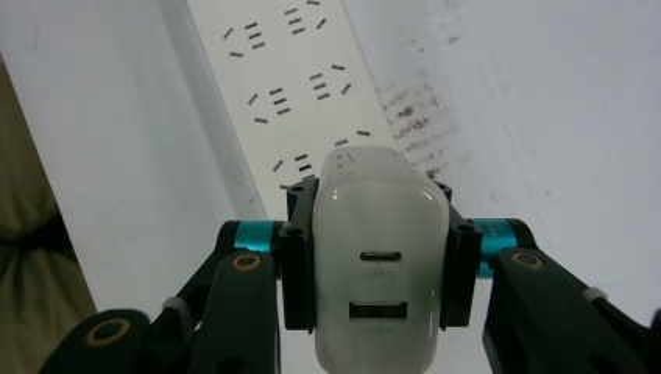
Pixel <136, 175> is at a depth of 22 centimetres.
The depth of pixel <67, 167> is 22 centimetres.
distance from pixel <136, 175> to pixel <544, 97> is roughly 28 centimetres
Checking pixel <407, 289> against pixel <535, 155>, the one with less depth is pixel <407, 289>.
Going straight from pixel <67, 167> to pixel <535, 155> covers 32 centimetres.
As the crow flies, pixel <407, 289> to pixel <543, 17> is 25 centimetres.
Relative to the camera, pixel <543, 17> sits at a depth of 23 centimetres.
